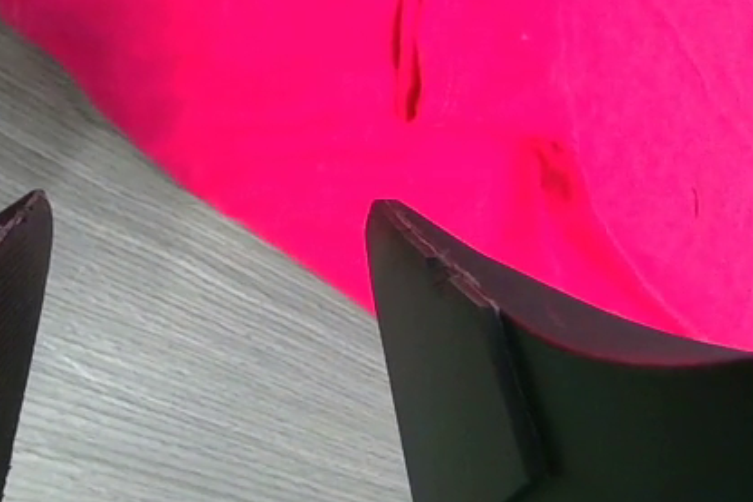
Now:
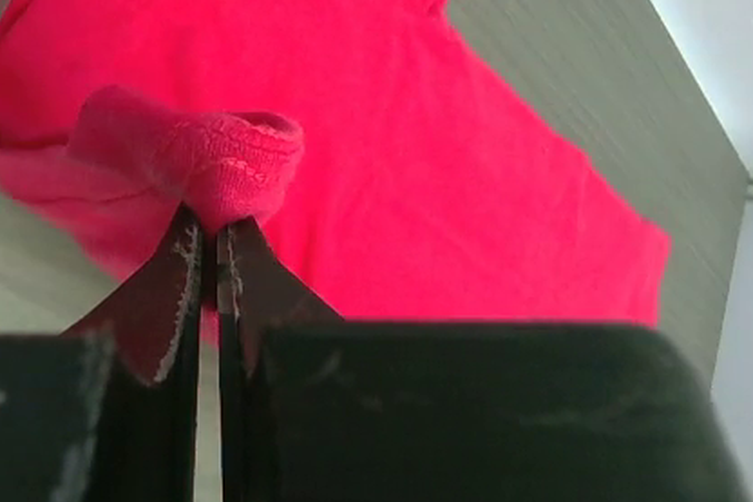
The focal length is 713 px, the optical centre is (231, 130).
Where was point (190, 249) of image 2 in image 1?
on the gripper
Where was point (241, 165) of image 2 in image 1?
moved
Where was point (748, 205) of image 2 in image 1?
out of view
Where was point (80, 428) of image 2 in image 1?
on the gripper
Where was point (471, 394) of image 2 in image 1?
on the gripper
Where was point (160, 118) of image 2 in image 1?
moved
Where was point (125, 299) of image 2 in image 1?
on the gripper
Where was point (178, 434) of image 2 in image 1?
on the gripper
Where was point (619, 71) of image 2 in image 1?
out of view
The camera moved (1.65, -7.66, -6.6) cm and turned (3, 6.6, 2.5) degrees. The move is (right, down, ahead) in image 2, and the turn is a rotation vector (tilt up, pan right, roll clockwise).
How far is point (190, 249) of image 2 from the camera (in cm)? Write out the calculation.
In image 1: it moves with the camera, so can't triangulate
Estimated depth ≈ 11.4 cm
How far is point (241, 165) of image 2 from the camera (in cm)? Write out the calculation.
In image 1: it moved, so can't triangulate
Estimated depth ≈ 13.4 cm
